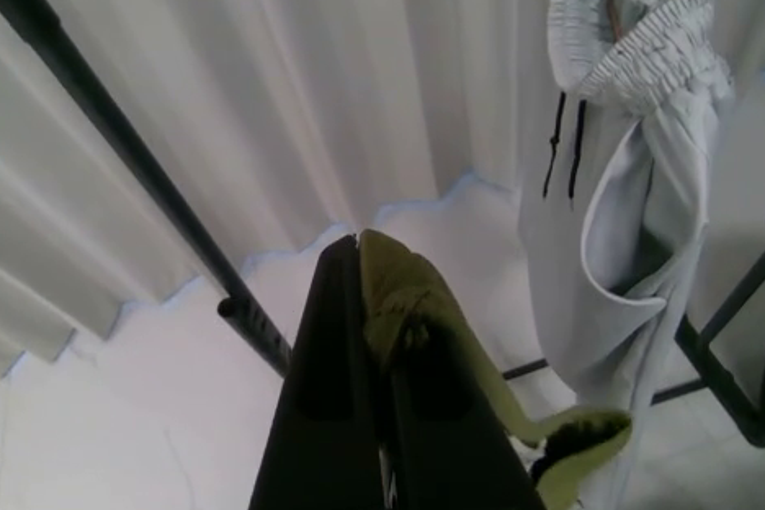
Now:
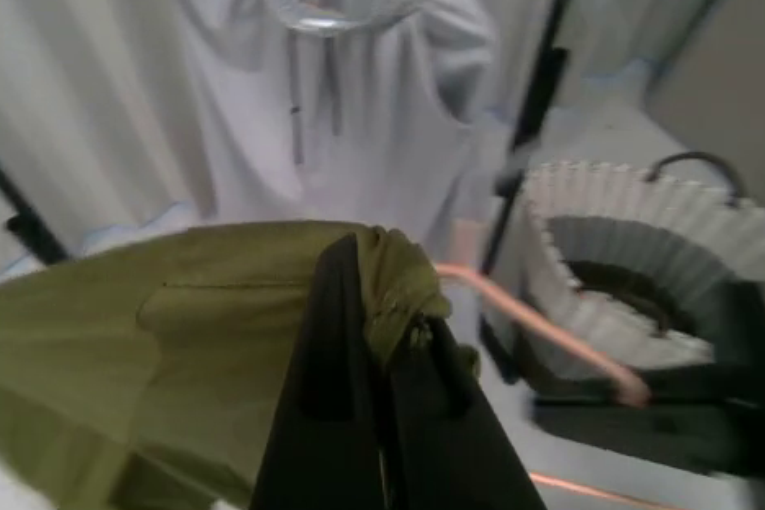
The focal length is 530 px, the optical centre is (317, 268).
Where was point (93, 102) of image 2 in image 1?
[257, 131]
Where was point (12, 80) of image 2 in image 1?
[179, 117]
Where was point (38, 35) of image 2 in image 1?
[206, 69]
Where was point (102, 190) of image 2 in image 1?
[260, 217]
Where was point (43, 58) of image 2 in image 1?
[210, 91]
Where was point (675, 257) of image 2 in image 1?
out of view
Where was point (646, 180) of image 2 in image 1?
out of view
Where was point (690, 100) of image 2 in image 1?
out of view
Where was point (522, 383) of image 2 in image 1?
out of view
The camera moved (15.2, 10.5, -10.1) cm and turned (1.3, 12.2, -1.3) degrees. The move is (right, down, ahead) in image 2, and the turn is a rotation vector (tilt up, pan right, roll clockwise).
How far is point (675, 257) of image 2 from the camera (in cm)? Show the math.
Match in image 1: out of view, so can't triangulate
Estimated depth ≈ 109.4 cm
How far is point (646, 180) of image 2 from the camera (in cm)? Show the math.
Match in image 1: out of view, so can't triangulate
Estimated depth ≈ 98.2 cm
